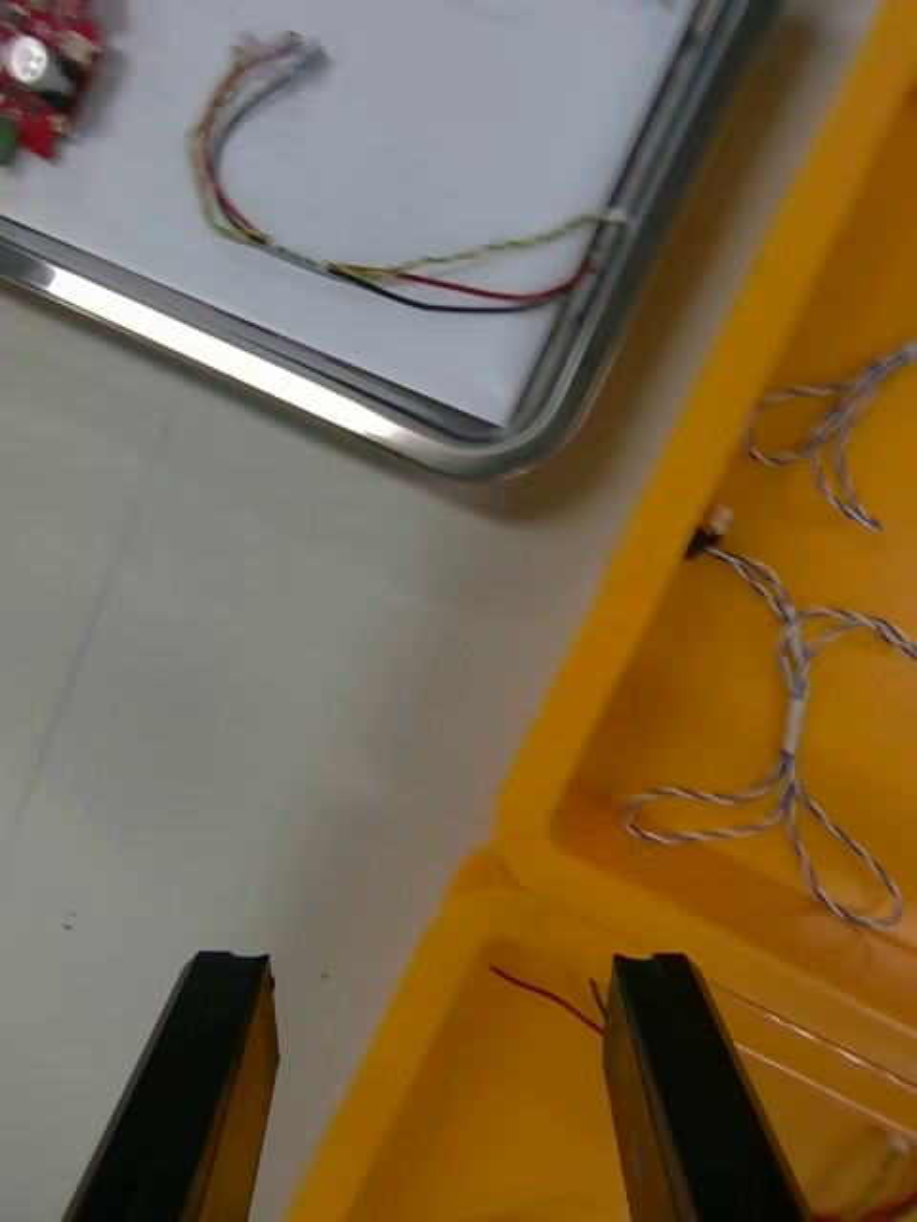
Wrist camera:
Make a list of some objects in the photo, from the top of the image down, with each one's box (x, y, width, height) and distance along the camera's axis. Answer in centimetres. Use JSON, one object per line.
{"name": "yellow plastic bin", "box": [497, 0, 420, 1067], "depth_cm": 27.3}
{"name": "metal tray", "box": [0, 0, 779, 479], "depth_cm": 26.5}
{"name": "multicolored wire harness", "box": [189, 32, 440, 283], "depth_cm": 28.3}
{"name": "thin red wire", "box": [199, 52, 76, 181], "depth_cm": 28.7}
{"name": "thin red wire", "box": [395, 260, 195, 42], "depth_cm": 27.3}
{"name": "white purple twisted cable", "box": [745, 340, 172, 191], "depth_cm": 25.8}
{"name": "white purple twisted cable", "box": [623, 544, 294, 386], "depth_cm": 26.5}
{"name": "yellow plastic bin", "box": [288, 855, 629, 367], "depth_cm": 28.9}

